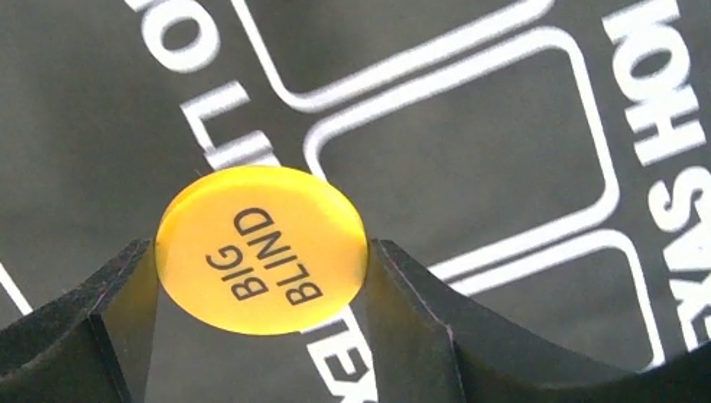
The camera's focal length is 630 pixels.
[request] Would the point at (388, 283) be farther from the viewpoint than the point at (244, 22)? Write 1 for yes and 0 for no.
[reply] 0
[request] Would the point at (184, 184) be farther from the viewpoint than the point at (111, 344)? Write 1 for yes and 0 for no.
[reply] 1
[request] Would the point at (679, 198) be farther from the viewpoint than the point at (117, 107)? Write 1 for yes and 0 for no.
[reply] 1
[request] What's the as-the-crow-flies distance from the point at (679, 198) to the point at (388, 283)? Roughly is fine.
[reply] 0.16m
